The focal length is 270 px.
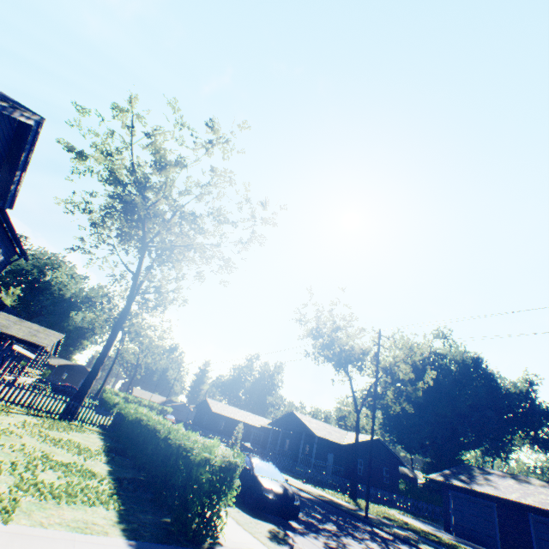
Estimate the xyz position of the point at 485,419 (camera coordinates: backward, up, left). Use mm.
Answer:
(-44875, -23629, -34568)

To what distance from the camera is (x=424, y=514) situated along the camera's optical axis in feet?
103

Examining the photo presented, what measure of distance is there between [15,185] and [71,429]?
12794 millimetres

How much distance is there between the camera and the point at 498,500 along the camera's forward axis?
21219 millimetres

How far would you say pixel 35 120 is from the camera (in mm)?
9016

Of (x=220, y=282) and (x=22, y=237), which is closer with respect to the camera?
(x=220, y=282)

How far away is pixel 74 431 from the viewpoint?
14.8 m

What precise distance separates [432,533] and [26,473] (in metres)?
24.3

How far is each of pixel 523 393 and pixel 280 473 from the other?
58965 mm

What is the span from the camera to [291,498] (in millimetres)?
10133

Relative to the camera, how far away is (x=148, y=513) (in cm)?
696

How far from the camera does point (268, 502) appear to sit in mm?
9680

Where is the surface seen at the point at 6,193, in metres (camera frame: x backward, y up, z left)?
(-9.84, 2.90, 9.61)

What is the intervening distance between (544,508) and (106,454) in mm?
27262

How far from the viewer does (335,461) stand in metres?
34.7

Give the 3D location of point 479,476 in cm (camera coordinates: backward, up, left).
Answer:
(-2439, -1795, -1825)

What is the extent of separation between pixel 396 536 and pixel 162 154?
86.4ft

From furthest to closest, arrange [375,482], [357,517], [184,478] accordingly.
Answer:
[375,482] → [357,517] → [184,478]

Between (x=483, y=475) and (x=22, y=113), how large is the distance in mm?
38431

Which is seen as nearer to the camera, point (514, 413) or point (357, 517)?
point (357, 517)

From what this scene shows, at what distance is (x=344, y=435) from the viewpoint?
3819 cm

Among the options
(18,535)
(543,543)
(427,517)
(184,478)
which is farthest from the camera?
(427,517)

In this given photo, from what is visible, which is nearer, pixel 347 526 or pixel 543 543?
pixel 347 526
